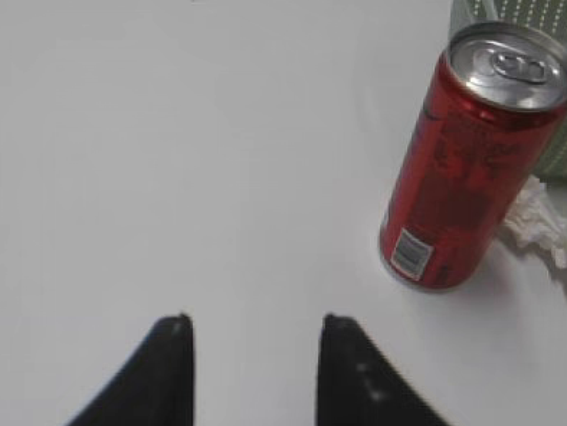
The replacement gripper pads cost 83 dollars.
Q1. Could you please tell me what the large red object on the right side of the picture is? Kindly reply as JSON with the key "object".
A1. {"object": "drink can"}

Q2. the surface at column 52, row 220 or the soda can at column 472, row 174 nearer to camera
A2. From the camera's viewpoint, the closer of the surface at column 52, row 220 and the soda can at column 472, row 174 is the soda can at column 472, row 174.

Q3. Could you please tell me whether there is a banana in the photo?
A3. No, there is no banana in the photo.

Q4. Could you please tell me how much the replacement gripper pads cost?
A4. 83 dollars

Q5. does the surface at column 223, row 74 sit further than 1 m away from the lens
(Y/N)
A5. N

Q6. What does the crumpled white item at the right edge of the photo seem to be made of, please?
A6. Thin paper or tissue

